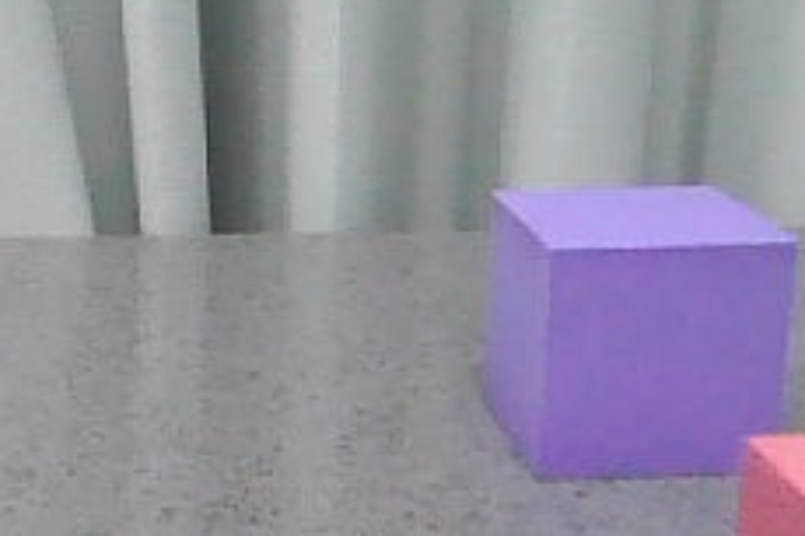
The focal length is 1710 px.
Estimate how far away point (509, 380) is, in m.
0.457
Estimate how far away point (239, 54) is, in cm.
67.1
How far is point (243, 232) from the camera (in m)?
0.697
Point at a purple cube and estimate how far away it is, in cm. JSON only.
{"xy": [645, 303], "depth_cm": 41.5}
